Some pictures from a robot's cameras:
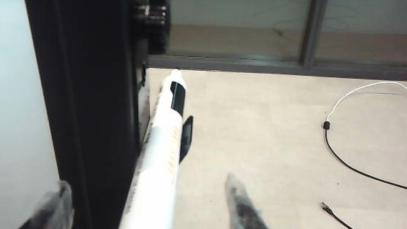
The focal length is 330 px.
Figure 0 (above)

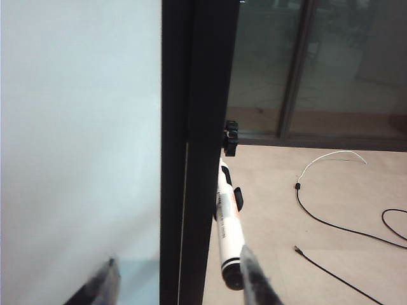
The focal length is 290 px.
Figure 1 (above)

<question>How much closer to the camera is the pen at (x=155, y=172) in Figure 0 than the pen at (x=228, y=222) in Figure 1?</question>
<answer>6.7 centimeters</answer>
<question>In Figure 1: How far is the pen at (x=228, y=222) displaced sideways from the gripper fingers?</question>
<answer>2.1 centimeters right</answer>
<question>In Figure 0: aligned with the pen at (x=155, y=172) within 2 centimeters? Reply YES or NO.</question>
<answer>YES</answer>
